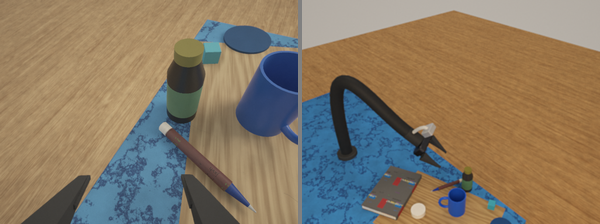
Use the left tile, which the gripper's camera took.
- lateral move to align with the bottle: Right by 51mm
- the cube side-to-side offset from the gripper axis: Right by 119mm
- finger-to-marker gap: 102mm
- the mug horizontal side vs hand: Right
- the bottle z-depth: 202mm
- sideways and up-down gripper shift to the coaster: Right by 203mm, up by 130mm
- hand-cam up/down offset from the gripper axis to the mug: Up by 51mm
